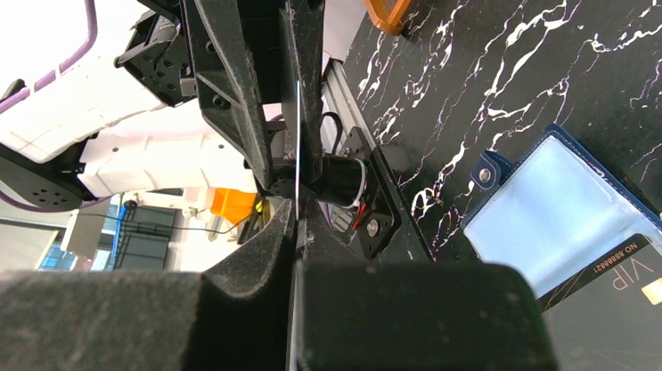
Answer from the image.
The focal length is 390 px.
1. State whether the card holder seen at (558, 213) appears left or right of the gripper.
right
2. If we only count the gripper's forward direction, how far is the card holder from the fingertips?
37 millimeters
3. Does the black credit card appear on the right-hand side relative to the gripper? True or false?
true
